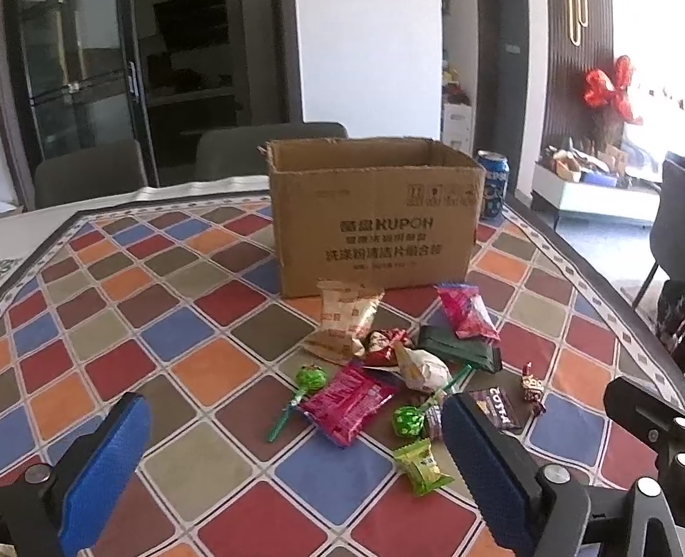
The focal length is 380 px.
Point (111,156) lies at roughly 0.849 m from the camera.
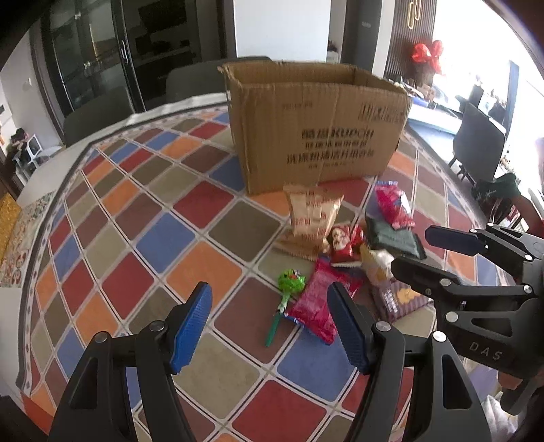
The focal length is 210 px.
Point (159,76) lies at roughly 2.226 m from the camera.
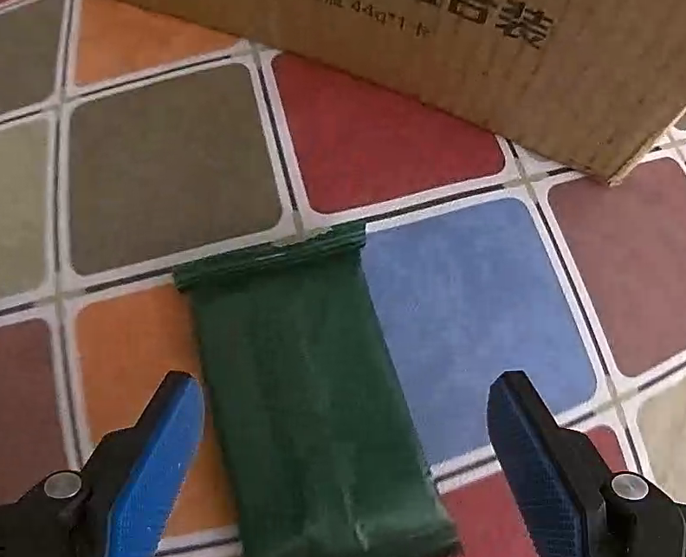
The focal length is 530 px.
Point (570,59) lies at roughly 0.125 m from the camera.
